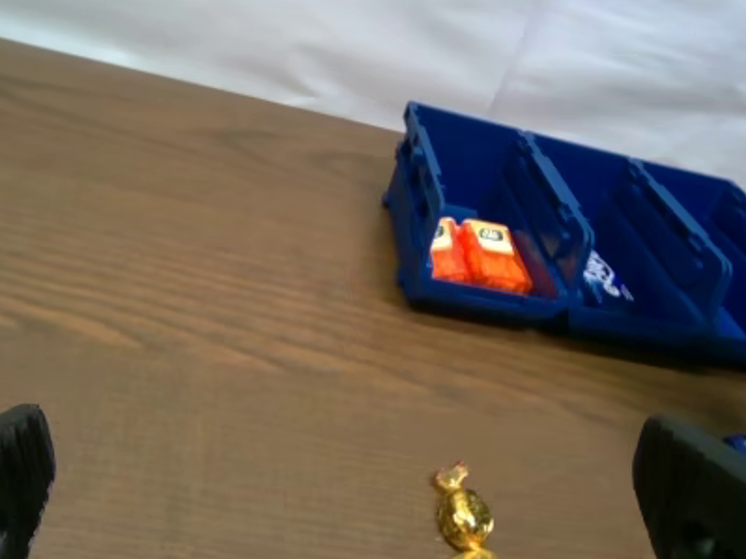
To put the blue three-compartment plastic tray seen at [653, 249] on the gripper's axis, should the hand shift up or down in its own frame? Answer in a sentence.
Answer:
In the tool frame, pointing straight at the blue three-compartment plastic tray seen at [653, 249] requires the gripper to move down.
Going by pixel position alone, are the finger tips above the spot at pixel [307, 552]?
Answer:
Yes.
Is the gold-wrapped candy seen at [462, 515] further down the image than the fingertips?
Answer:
Yes.
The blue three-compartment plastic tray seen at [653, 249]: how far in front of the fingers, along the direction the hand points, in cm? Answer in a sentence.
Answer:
Along where the gripper points, the separation between its tips and the blue three-compartment plastic tray seen at [653, 249] is 33.1 centimeters.
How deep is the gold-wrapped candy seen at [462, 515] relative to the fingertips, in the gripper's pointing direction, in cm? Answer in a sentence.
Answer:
Along where the gripper points, the separation between its tips and the gold-wrapped candy seen at [462, 515] is 11.7 centimeters.
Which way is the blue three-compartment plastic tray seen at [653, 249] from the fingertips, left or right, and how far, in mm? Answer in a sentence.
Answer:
For the fingers to line up with the blue three-compartment plastic tray seen at [653, 249], the hand should shift 215 millimeters right.
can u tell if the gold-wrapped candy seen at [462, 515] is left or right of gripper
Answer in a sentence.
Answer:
Horizontally, the gold-wrapped candy seen at [462, 515] is offset from the gripper to the right.
